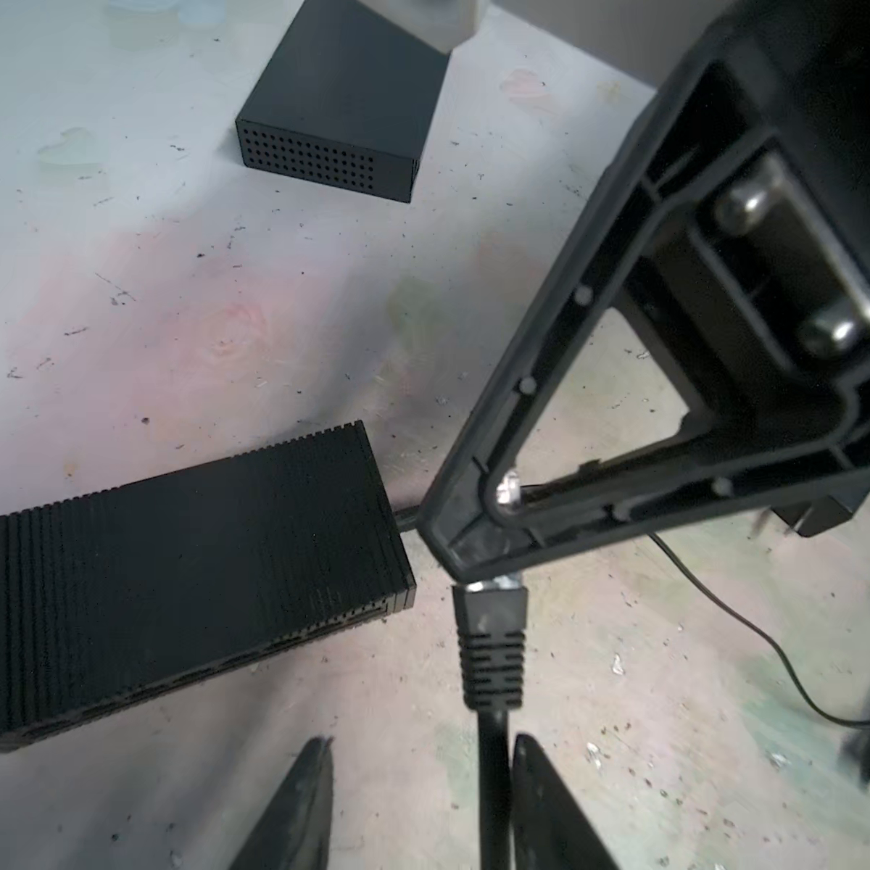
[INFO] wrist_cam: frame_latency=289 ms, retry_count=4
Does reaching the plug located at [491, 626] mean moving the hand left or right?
right
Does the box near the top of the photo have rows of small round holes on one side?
Yes, one side of that box has rows of small round holes.
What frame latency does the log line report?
The log line reports a frame latency of 289 ms.
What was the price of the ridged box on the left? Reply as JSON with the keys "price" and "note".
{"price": null, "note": "The photo doesn't show what the box cost, so I can't tell."}
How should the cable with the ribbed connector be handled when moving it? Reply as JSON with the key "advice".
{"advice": "Hold it by the connector body rather than pulling on the cord, and avoid bending it sharply where the two meet."}
